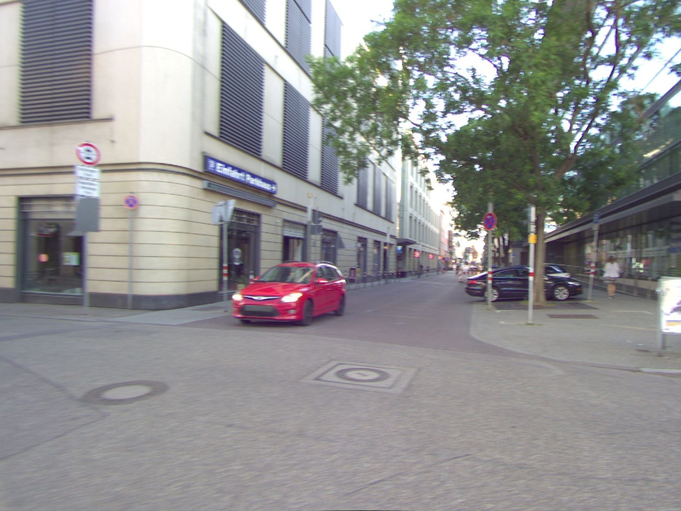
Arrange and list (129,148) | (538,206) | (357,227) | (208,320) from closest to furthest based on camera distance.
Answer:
(208,320) → (129,148) → (538,206) → (357,227)

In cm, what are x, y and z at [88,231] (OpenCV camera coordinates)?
(-788, -72, 1366)

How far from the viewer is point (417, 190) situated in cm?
6427

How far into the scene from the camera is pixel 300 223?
2265 centimetres

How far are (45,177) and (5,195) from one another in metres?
1.78

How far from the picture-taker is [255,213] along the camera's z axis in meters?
18.1

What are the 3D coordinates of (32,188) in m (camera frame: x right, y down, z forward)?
(-10.06, -2.12, 14.40)

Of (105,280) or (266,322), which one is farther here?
(105,280)

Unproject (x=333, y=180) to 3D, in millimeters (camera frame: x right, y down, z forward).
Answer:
(-428, -4618, 26894)

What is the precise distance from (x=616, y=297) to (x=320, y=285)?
1155 centimetres

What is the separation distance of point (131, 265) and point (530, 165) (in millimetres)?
13891

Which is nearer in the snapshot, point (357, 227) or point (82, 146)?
point (82, 146)

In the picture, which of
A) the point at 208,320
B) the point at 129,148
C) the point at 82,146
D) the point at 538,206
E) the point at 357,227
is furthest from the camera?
the point at 357,227

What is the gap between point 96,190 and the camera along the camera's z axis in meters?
12.0

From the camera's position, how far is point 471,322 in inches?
412

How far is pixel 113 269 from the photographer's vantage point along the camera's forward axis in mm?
13321

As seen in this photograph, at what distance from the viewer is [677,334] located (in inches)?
306

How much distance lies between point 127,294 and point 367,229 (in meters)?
24.0

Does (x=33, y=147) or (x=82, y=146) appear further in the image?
(x=33, y=147)

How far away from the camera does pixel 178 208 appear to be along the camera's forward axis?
13493 mm

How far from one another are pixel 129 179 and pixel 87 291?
3.69 meters

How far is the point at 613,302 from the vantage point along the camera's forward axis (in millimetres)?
13456

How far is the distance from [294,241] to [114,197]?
10299 millimetres
